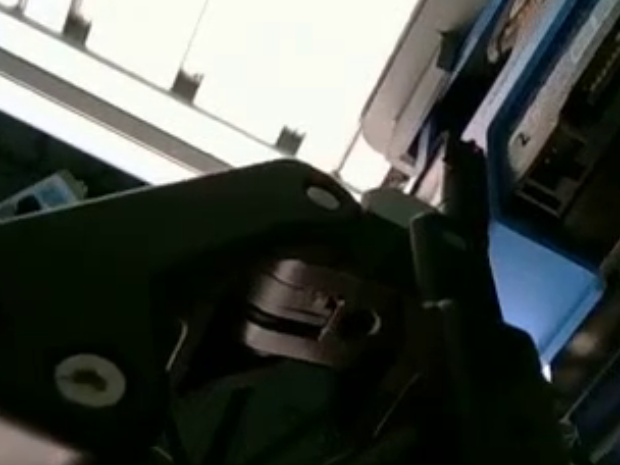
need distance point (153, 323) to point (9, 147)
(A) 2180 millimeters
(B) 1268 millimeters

(B)

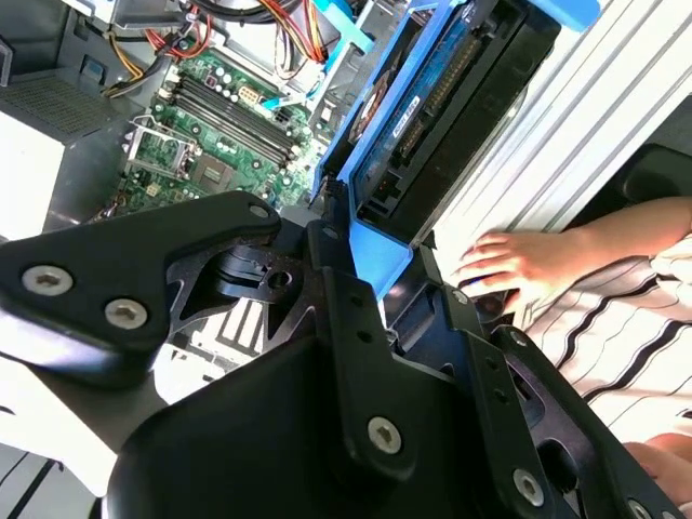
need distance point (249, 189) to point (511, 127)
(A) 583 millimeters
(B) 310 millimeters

(B)

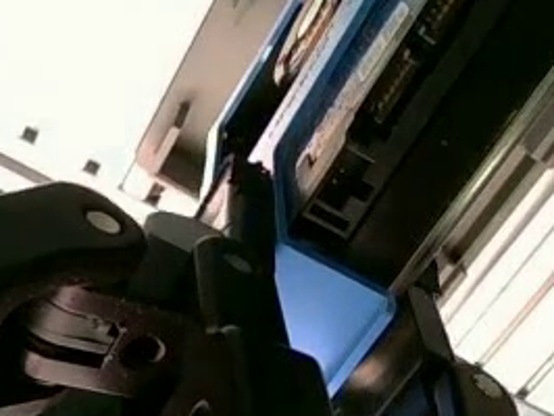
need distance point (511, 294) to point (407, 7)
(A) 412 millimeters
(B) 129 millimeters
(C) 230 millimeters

(A)

